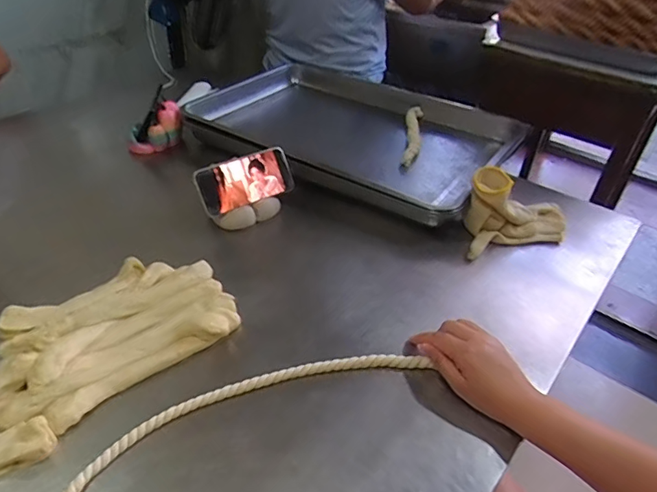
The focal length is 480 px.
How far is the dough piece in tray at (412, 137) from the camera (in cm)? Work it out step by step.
Opposite edges: (415, 106), (409, 167)
Actual size across the view ≈ 12.3 cm
Apparent size = √((415 - 409)² + (167 - 106)²) = 61 px
Distance = focal length × actual size / apparent size = 480 × 12.3 / 61 = 96.8 cm
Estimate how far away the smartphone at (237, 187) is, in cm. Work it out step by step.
Opposite edges: (200, 196), (288, 164)
Actual size across the view ≈ 14.8 cm
Apparent size = √((288 - 200)² + (196 - 164)²) = 94 px
Distance = focal length × actual size / apparent size = 480 × 14.8 / 94 = 75.6 cm
